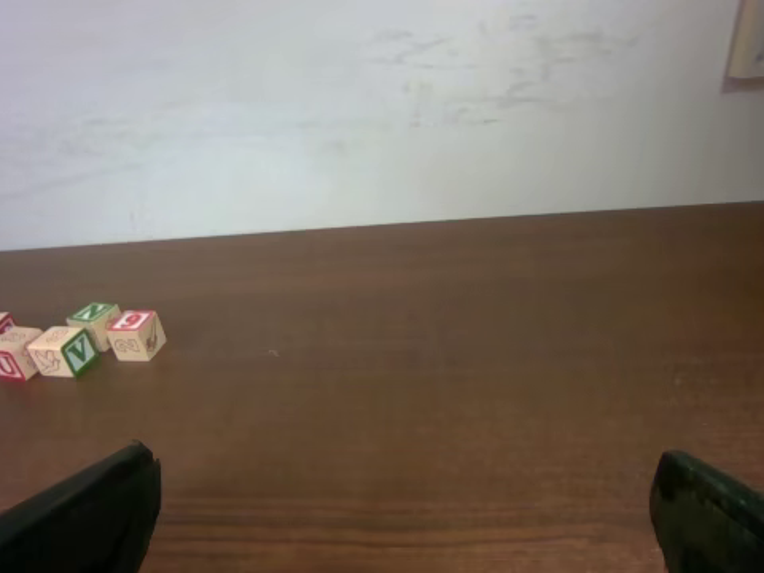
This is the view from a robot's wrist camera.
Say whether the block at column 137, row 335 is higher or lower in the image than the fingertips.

higher

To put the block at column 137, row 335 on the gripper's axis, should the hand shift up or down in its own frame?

down

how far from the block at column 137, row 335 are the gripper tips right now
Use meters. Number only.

0.384

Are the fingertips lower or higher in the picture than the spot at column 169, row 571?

higher

